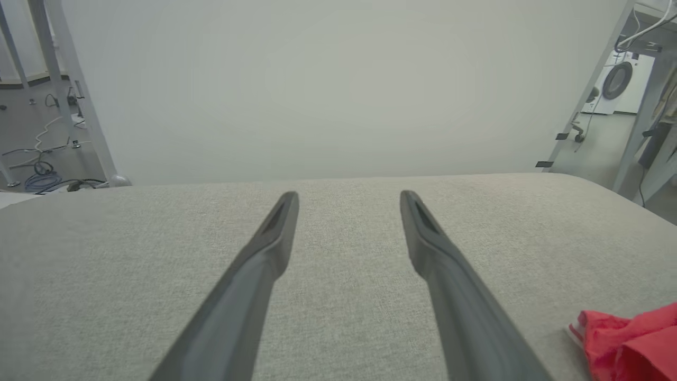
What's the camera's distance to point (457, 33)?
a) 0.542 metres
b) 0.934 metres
a) 0.542 metres
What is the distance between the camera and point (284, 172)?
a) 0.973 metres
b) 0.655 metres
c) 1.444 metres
b) 0.655 metres
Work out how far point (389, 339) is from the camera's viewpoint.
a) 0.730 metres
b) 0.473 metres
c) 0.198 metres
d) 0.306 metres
c) 0.198 metres
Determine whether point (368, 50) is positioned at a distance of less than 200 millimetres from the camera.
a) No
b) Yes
a) No
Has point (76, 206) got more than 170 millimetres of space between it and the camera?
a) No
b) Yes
b) Yes
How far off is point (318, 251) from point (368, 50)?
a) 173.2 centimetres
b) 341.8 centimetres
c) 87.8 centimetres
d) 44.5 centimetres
d) 44.5 centimetres
